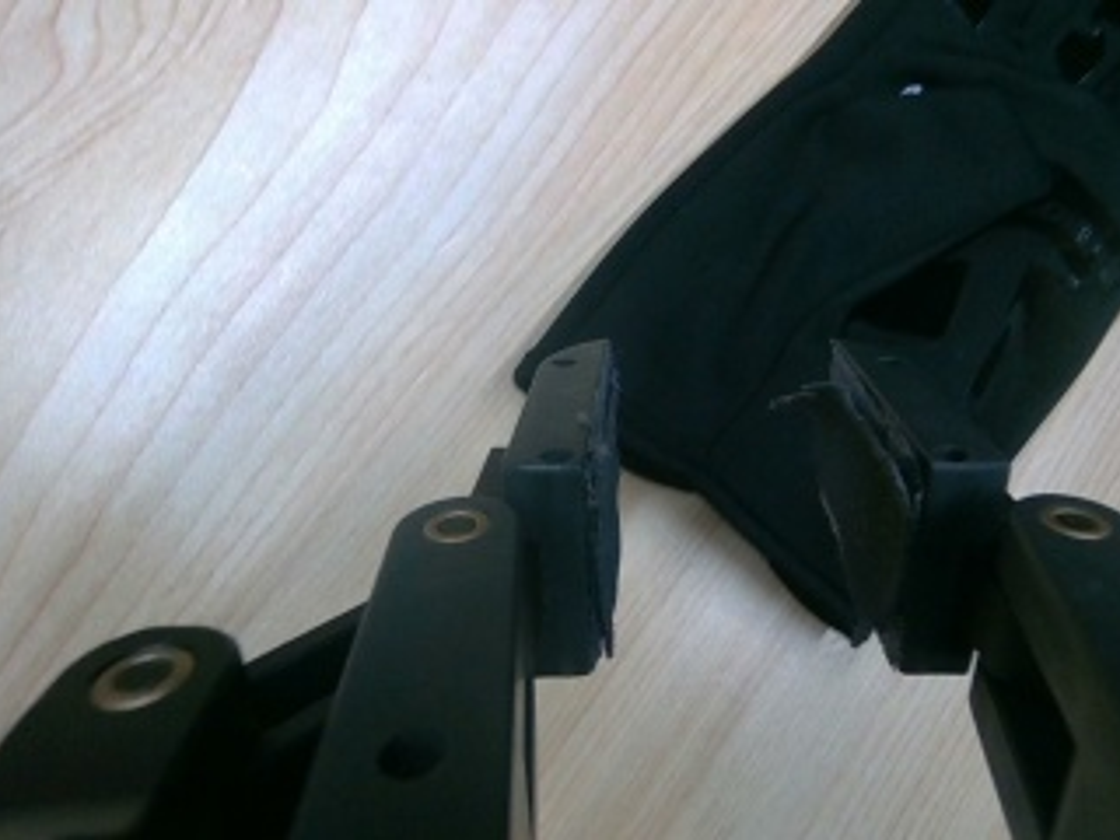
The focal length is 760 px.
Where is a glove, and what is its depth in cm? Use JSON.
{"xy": [922, 211], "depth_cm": 17.1}
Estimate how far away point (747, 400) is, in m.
0.15
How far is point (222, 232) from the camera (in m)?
0.16
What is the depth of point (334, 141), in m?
0.16
